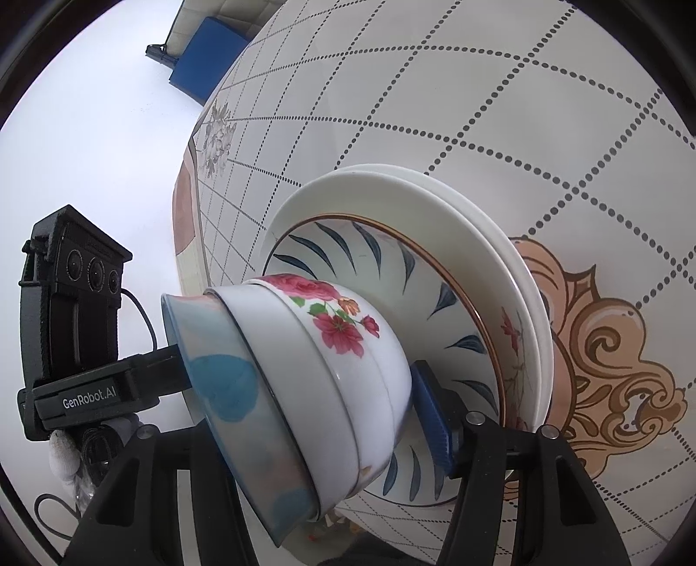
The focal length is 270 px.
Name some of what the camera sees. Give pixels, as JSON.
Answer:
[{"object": "blue box", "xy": [209, 61]}]

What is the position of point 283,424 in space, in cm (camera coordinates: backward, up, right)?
(-6.5, -3.4, -1.7)

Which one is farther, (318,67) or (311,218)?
(318,67)

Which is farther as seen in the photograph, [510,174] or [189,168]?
[189,168]

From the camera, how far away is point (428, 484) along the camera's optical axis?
12.3cm

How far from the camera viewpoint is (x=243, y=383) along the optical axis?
0.064 m

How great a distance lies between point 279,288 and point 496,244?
77 mm

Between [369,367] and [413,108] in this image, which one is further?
[413,108]

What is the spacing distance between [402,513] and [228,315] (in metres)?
0.271

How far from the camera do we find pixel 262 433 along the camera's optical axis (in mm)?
61

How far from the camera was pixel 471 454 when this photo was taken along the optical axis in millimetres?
64

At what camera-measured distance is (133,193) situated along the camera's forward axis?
0.604 meters

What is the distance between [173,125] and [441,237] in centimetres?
103.5

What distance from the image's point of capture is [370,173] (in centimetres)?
10.1

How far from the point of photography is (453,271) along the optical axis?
0.085 metres

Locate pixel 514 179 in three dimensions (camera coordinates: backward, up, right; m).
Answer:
(-0.095, 0.052, 0.076)

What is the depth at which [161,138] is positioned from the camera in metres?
0.634
